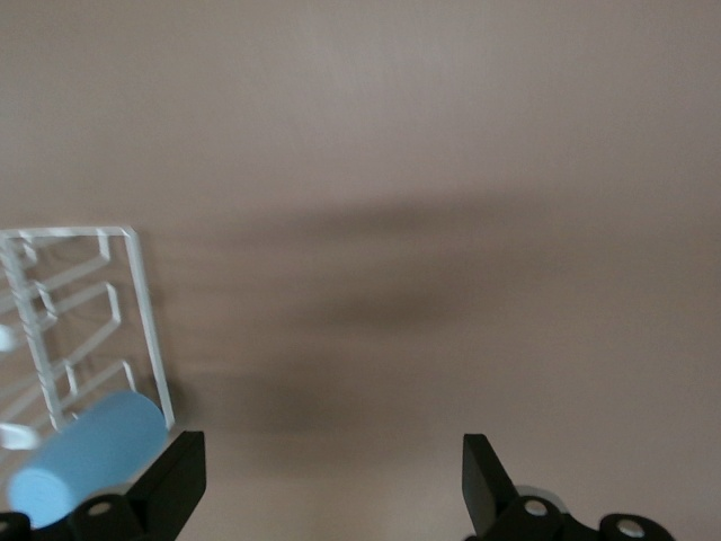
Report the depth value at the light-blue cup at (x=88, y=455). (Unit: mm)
355 mm or so.
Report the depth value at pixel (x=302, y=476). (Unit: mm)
504 mm or so.
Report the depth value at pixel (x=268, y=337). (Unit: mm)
450 mm or so.
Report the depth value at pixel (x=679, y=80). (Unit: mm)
356 mm or so.
